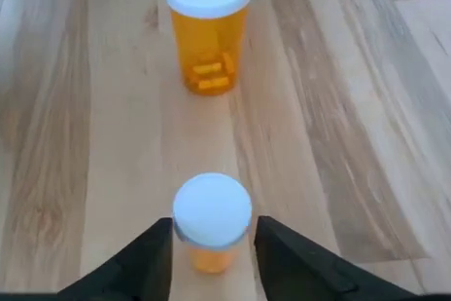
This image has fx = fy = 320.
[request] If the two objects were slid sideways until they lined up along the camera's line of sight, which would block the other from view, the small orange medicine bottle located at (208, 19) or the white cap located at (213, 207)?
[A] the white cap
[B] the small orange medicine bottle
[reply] [A]
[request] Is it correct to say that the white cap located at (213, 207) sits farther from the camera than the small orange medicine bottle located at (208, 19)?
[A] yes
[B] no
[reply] [B]
